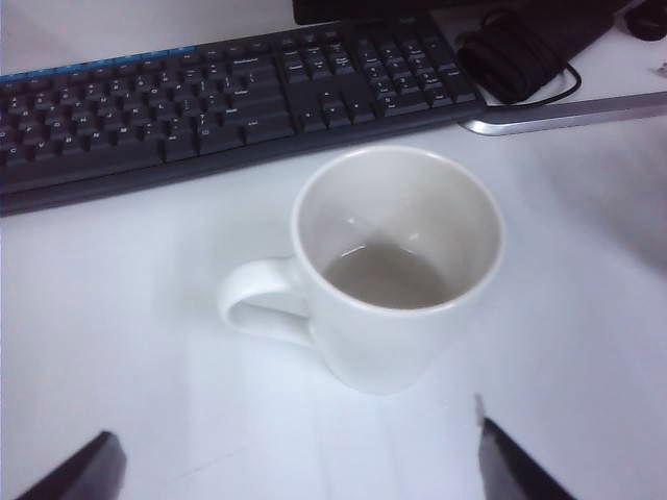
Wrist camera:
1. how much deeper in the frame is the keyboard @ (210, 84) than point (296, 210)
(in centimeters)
Looks like 18.8 centimeters.
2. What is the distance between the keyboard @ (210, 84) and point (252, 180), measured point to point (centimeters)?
About 9.0 centimeters apart.
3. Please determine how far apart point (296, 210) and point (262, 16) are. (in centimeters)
It comes to 35.4 centimeters.
